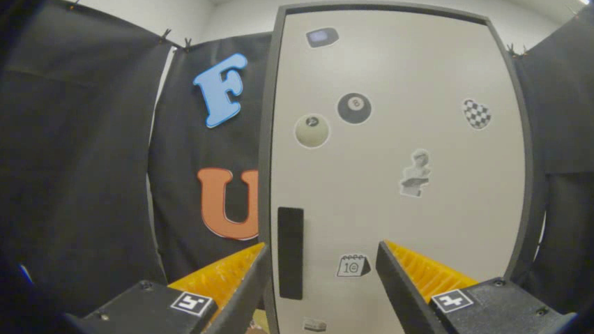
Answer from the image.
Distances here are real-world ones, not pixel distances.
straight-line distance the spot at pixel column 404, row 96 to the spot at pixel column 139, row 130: 1084 mm
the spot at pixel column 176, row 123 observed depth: 952 mm
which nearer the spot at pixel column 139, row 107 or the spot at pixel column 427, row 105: The spot at pixel column 427, row 105
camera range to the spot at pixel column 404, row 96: 244 mm
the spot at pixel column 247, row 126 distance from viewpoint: 878 mm
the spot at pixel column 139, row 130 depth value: 875 mm
